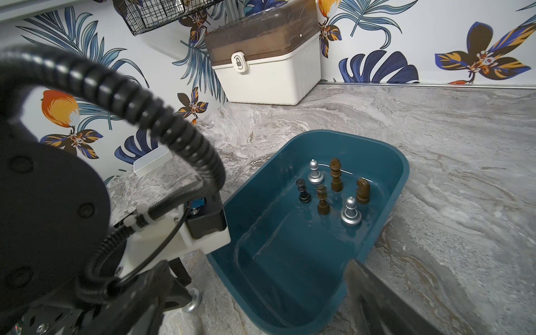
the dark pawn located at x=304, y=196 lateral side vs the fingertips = Right.
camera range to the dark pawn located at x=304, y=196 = 290 mm.
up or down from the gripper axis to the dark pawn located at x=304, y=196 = Down.
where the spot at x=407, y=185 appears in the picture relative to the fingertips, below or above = Above.
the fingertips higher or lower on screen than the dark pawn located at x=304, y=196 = Lower.
